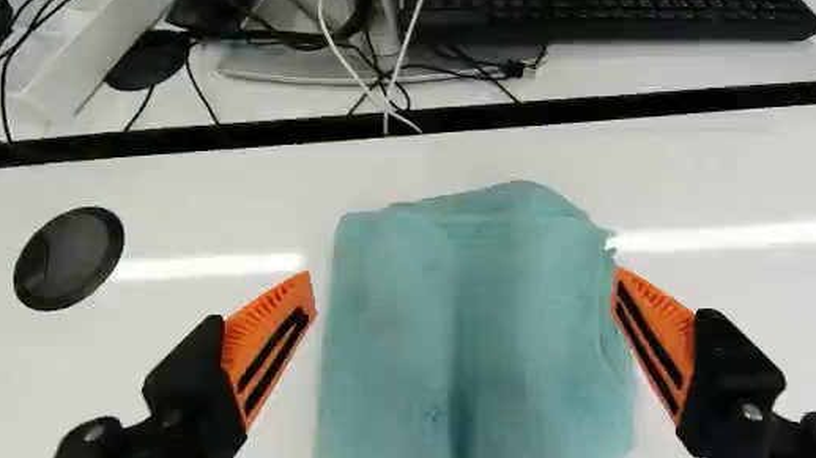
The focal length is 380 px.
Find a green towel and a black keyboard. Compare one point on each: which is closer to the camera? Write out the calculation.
Green towel: pixel (476, 367), depth: about 24.3 cm
Black keyboard: pixel (481, 2), depth: about 38.8 cm
Comparison: 24.3 < 38.8
Closer to the camera: green towel
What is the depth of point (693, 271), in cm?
29.7
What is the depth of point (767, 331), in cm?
27.5
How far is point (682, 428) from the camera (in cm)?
12.2
